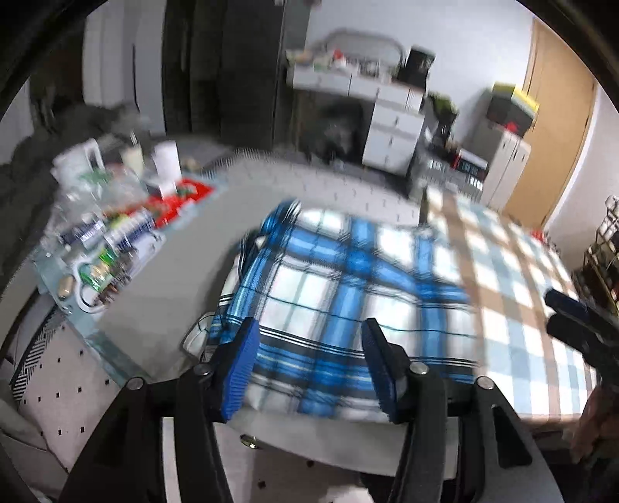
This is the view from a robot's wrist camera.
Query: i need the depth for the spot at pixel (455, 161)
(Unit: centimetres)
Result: ~111.5 cm.
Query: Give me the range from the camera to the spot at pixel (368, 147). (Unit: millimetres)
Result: ~1451 mm.
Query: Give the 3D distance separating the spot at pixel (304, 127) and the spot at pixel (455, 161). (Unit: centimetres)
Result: ~108.9 cm.
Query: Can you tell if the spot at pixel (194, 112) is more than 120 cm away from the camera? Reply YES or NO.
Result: YES.
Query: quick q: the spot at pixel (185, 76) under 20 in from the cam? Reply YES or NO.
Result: NO.
